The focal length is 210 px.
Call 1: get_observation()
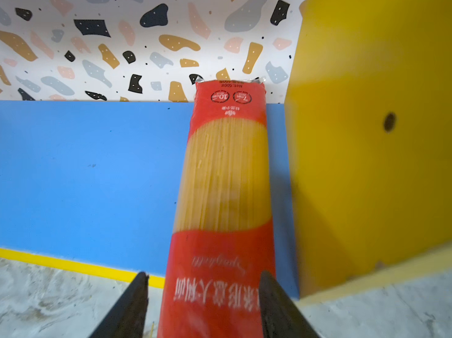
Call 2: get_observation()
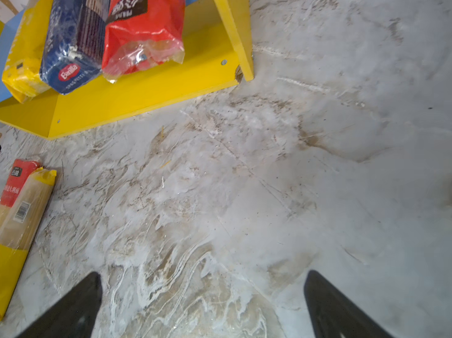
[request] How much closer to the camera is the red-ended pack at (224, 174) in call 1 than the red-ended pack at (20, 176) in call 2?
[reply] 9.6 inches
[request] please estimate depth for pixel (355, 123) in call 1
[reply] 3.7 inches
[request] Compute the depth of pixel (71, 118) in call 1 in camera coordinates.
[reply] 10.5 inches
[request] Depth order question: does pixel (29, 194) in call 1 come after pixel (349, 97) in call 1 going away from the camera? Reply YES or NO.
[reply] YES
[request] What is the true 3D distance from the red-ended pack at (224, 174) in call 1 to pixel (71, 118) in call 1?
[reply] 9.6 inches
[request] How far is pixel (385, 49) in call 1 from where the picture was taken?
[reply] 3.0 inches
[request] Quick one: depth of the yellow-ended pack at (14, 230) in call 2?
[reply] 14.6 inches
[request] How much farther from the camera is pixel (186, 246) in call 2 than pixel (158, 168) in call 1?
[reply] 2.2 inches
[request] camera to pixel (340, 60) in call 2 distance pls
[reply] 10.7 inches
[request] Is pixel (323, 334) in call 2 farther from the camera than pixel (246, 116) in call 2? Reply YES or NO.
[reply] NO
